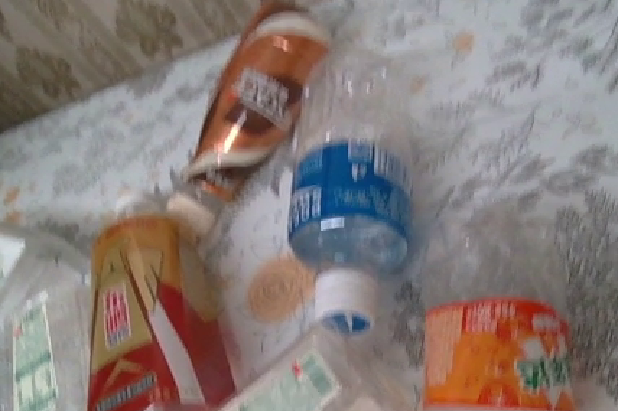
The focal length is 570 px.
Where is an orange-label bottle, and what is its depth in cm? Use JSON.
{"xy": [495, 349], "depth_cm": 20.8}
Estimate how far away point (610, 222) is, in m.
0.268
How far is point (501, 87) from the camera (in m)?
0.337
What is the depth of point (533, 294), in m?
0.215
